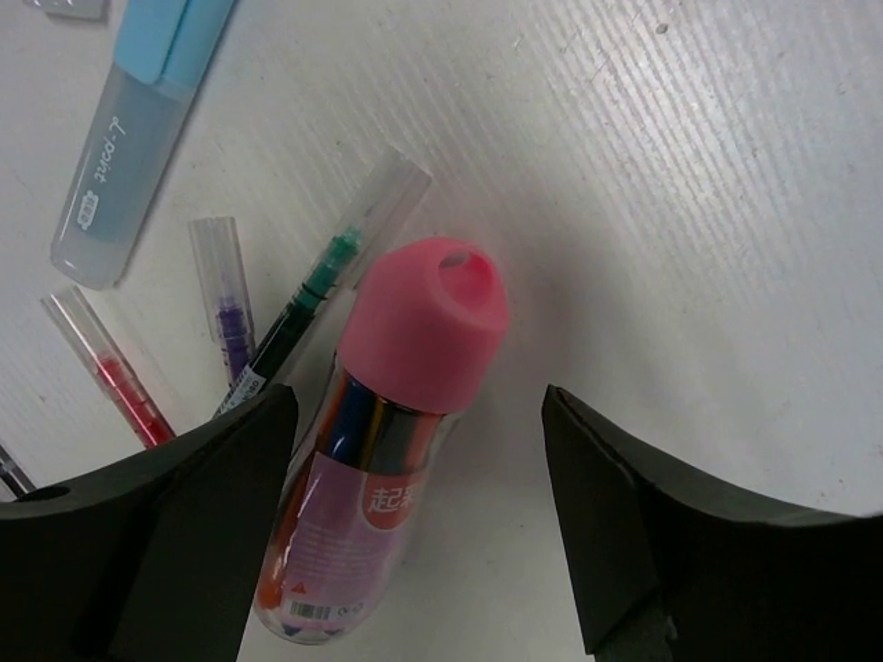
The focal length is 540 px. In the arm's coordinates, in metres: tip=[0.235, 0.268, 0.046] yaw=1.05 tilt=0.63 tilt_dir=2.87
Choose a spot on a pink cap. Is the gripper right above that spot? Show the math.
Pink cap: at (428, 323)
Where the gripper would land: (419, 399)
Error right in the image ≈ 0.004 m
Error up in the image ≈ 0.024 m
Image right, in the arm's axes = (cos(yaw), sin(yaw)) = (cos(1.05), sin(1.05)) = (0.498, 0.867)
Image up, in the arm's axes = (-sin(yaw), cos(yaw)) = (-0.867, 0.498)
Move = error right · image right + error up · image up = 0.004 · (0.498, 0.867) + 0.024 · (-0.867, 0.498) = (-0.019, 0.015) m
Goal = tip + move = (0.235, 0.268) + (-0.019, 0.015) = (0.216, 0.283) m
Distance to move = √((-0.019)² + 0.015²) = 0.024 m
Lined up (within 0.02 m)? 0.024 ≥ 0.02, so no
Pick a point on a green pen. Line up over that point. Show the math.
Green pen: at (396, 185)
Where the gripper would land: (419, 399)
Error right in the image ≈ -0.013 m
Error up in the image ≈ 0.057 m
Image right, in the arm's axes = (cos(yaw), sin(yaw)) = (cos(1.05), sin(1.05)) = (0.498, 0.867)
Image up, in the arm's axes = (-sin(yaw), cos(yaw)) = (-0.867, 0.498)
Move = error right · image right + error up · image up = -0.013 · (0.498, 0.867) + 0.057 · (-0.867, 0.498) = (-0.056, 0.017) m
Goal = tip + move = (0.235, 0.268) + (-0.056, 0.017) = (0.179, 0.285) m
Distance to move = √((-0.056)² + 0.017²) = 0.059 m
Lined up already (within 0.02 m)? 0.059 ≥ 0.02, so no
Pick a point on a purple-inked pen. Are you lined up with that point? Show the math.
Purple-inked pen: at (213, 237)
Where the gripper would land: (419, 399)
Error right in the image ≈ -0.075 m
Error up in the image ≈ 0.040 m
Image right, in the arm's axes = (cos(yaw), sin(yaw)) = (cos(1.05), sin(1.05)) = (0.498, 0.867)
Image up, in the arm's axes = (-sin(yaw), cos(yaw)) = (-0.867, 0.498)
Move = error right · image right + error up · image up = -0.075 · (0.498, 0.867) + 0.040 · (-0.867, 0.498) = (-0.072, -0.045) m
Goal = tip + move = (0.235, 0.268) + (-0.072, -0.045) = (0.163, 0.223) m
Distance to move = √((-0.072)² + (-0.045)²) = 0.085 m
Lined up (within 0.02 m)? 0.085 ≥ 0.02, so no
